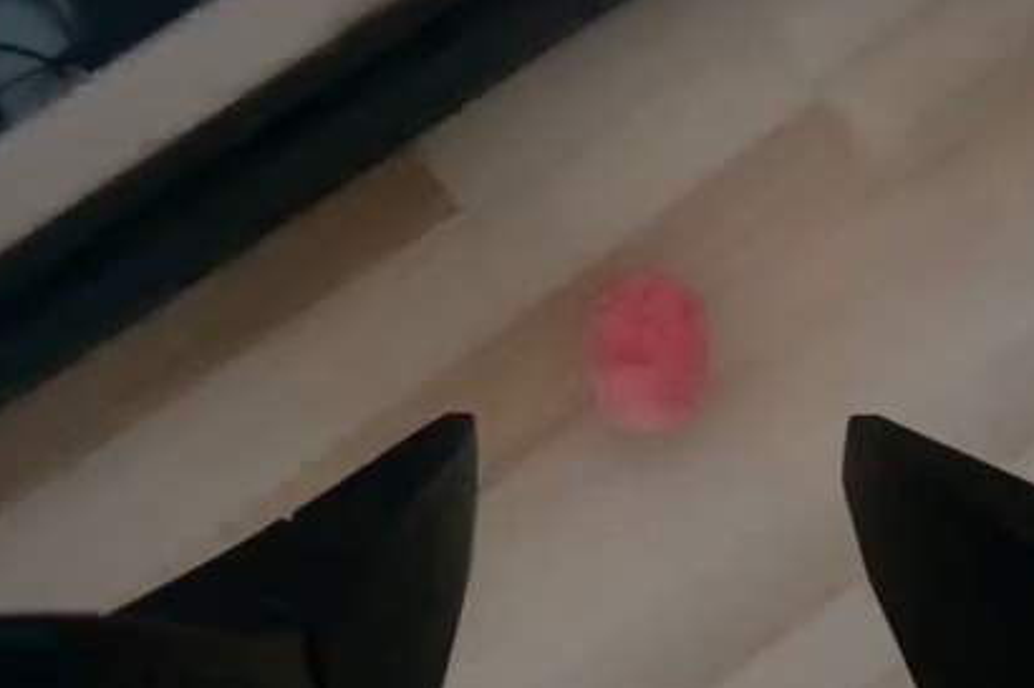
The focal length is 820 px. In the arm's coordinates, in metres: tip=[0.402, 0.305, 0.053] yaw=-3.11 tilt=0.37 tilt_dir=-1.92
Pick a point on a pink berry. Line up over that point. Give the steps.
Pink berry: pixel (649, 349)
Going straight down, the gripper lands at: (608, 417)
Gap right in the picture ≈ 0.007 m
Gap up in the picture ≈ 0.013 m
Picture right, in the arm's axes = (cos(yaw), sin(yaw)) = (cos(-3.11), sin(-3.11)) = (-1.000, -0.032)
Picture up, in the arm's axes = (-sin(yaw), cos(yaw)) = (0.032, -1.000)
Move = gap right · picture right + gap up · picture up = 0.007 · (-1.000, -0.032) + 0.013 · (0.032, -1.000) = (-0.007, -0.013) m
Target = tip + move = (0.402, 0.305) + (-0.007, -0.013) = (0.395, 0.292) m
Length of the move = √((-0.007)² + (-0.013)²) = 0.015 m
Lined up already (within 0.02 m)? 0.015 < 0.02, so yes
